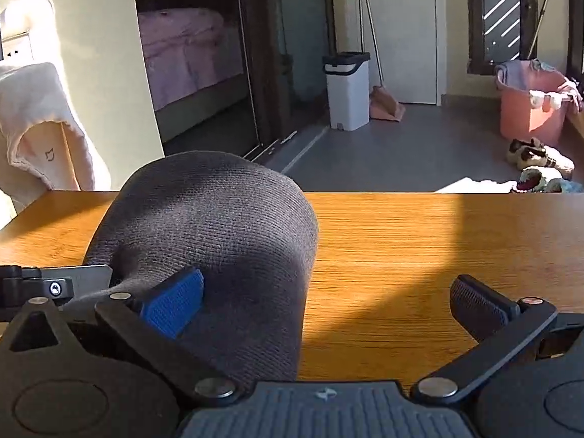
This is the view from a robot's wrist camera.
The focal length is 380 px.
Which one is farther, camera-wise: the pink basket or the white bin?
The white bin.

Can you estimate how long the white bin is (feet)?
Approx. 1.4 ft.

Checking: how far is the table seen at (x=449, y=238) from my camera right now (feet)?
Approx. 0.9 ft.

